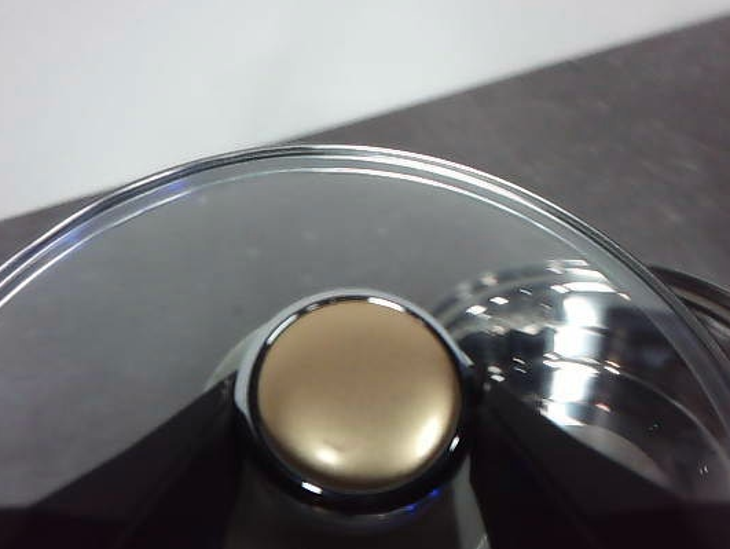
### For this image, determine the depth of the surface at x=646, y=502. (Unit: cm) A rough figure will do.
Estimated at 8 cm.

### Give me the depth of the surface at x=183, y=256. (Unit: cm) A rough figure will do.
Maybe 19 cm.

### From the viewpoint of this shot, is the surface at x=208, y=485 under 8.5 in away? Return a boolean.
true

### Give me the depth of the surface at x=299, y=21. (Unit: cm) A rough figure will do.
The depth is 74 cm.

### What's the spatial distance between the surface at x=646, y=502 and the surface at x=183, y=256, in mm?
About 145 mm, straight-line.

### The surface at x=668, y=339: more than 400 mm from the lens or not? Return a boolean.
false

